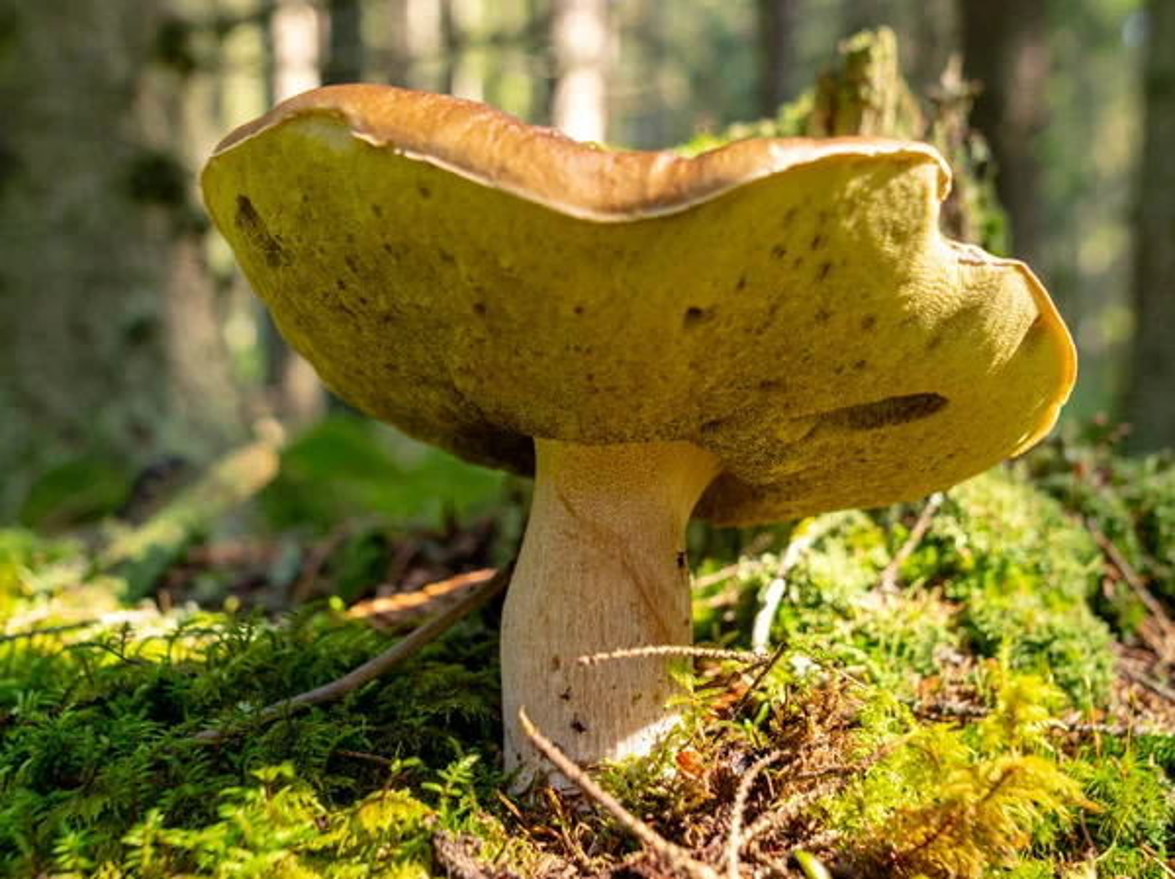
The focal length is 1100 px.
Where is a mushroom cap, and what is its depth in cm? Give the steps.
Pixel: (643, 298)
Edges: (208, 204), (1072, 380)
Span in pixels = √((1072 - 208)² + (380 - 204)²) = 882 px
Actual span ≈ 13.4 cm
Depth = focal length × actual span / span in pixels = 1100 × 13.4 / 882 = 16.7 cm
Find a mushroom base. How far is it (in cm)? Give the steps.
Pixel: (600, 598)
Edges: (557, 782), (631, 445)
Span in pixels = √((631 - 557)² + (782 - 445)²) = 345 px
Actual span ≈ 6.5 cm
Depth = focal length × actual span / span in pixels = 1100 × 6.5 / 345 = 20.7 cm
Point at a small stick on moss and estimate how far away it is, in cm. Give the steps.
Pixel: (382, 658)
Edges: (198, 740), (512, 572)
Span in pixels = √((512 - 198)² + (740 - 572)²) = 356 px
Actual span ≈ 7.2 cm
Depth = focal length × actual span / span in pixels = 1100 × 7.2 / 356 = 22.2 cm
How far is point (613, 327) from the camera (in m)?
0.165
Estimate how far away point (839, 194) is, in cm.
15.0
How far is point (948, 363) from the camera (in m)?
0.177
